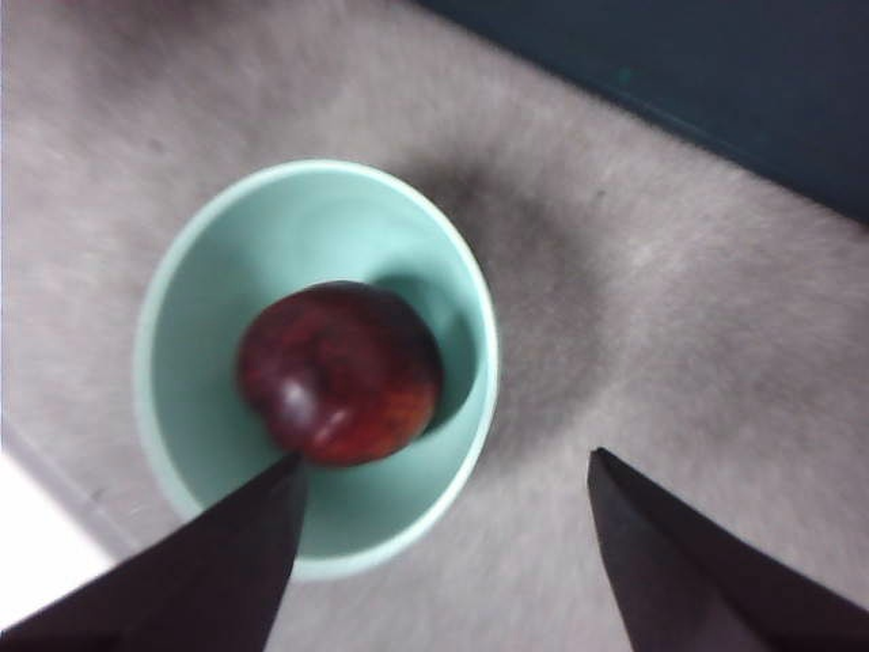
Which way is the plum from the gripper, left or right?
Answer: Left.
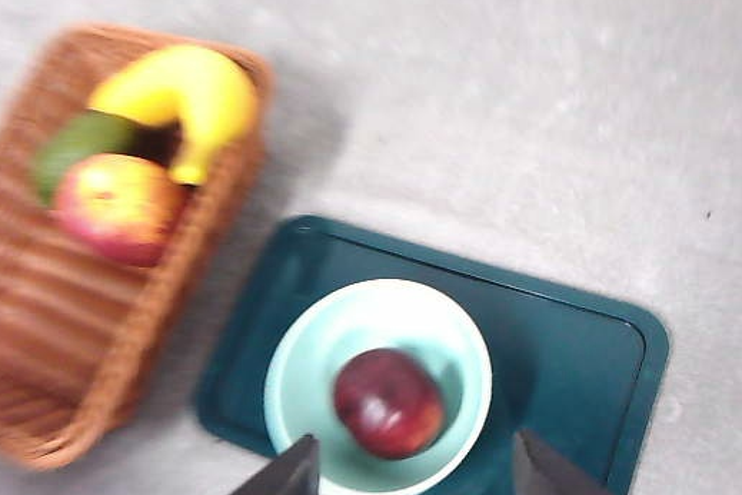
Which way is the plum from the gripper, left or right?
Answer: Left.
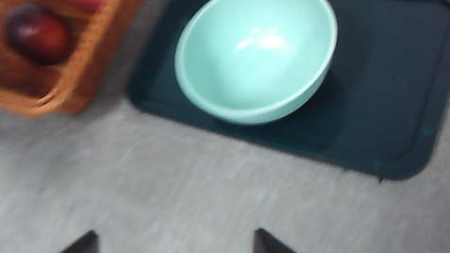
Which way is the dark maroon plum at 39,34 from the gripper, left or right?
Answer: Left.
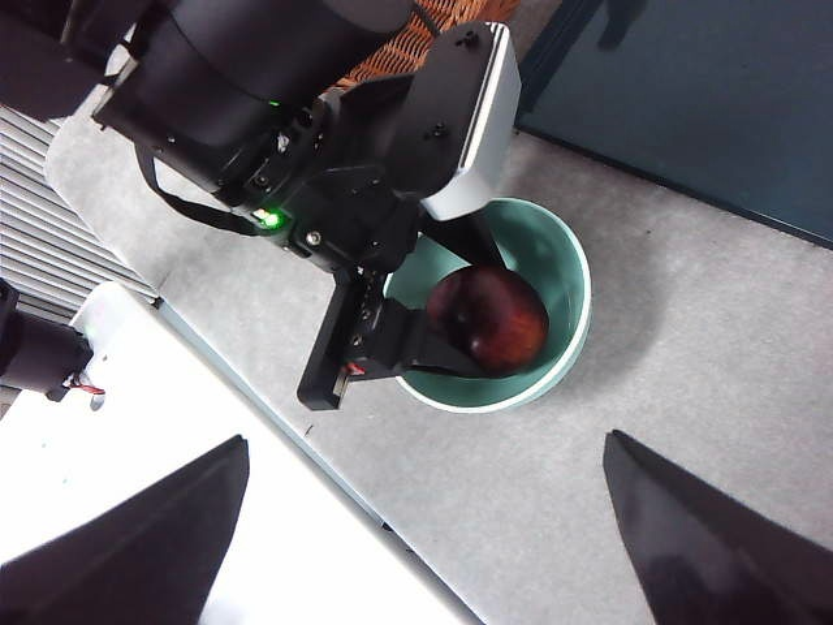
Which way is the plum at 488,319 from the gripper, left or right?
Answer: Right.
